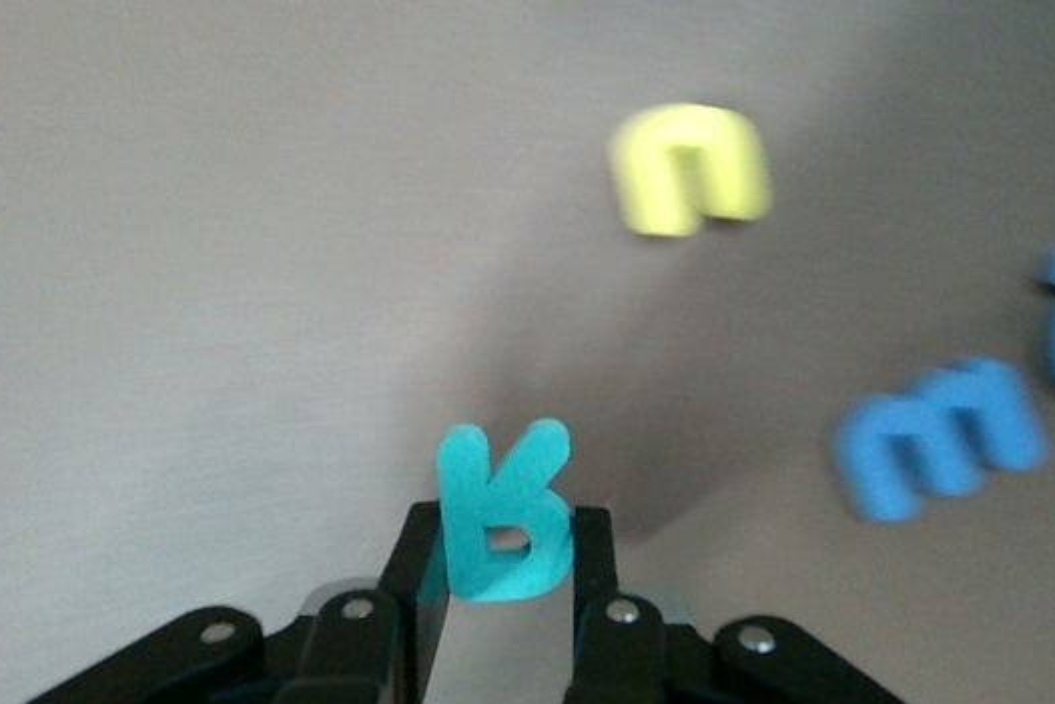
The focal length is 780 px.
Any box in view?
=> no
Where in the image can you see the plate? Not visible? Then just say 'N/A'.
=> N/A
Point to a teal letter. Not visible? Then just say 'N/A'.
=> x=504, y=516
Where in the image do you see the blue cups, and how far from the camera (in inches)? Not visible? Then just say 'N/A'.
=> N/A
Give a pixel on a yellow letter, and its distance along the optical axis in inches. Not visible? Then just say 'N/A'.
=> x=690, y=167, 6 inches
